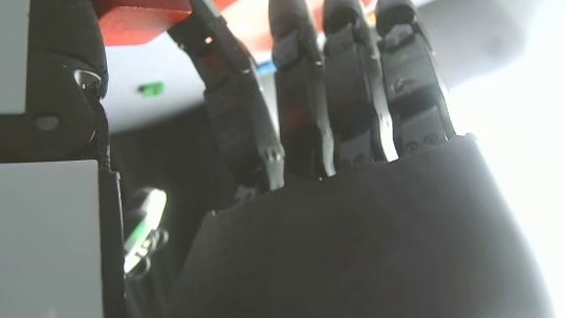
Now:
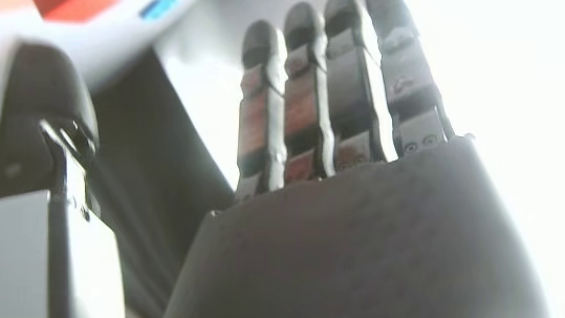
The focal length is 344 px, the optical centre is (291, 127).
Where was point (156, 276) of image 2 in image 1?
[153, 313]
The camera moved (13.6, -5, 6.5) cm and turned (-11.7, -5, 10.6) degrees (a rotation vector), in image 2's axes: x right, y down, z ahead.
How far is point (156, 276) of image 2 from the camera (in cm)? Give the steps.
In image 1: (153, 313)
Lens distortion: small
Corrected for the turn = (153, 313) rotated by (11.7, 5, -10.6) degrees = (223, 244)
Shift in x = 223 − 156 = 67 px
Pixels from centre = 223 − 291 = -68 px
Depth = (focal length × move right − pixels from centre × move ahead) ÷ shift = (344 × 13.6 − (-68) × 6.5) ÷ 67 = (4678.4 − (-442)) ÷ 67 = 5120.4 ÷ 67 = 76.4 cm
